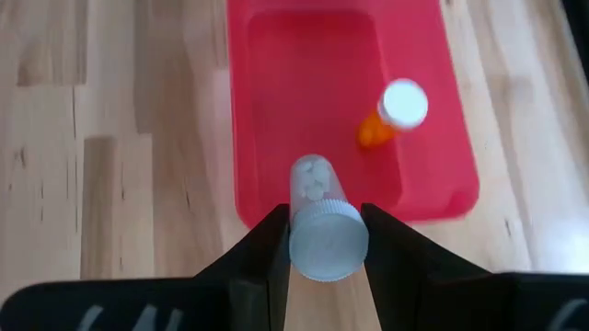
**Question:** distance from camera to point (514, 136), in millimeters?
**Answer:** I'd estimate 239 millimeters.

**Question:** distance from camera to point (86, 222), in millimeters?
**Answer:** I'd estimate 190 millimeters.

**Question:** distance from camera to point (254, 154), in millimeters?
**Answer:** I'd estimate 211 millimeters.

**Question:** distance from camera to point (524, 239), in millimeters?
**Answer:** I'd estimate 222 millimeters.

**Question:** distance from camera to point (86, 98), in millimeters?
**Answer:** I'd estimate 206 millimeters.

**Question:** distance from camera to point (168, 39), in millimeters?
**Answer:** I'd estimate 222 millimeters.

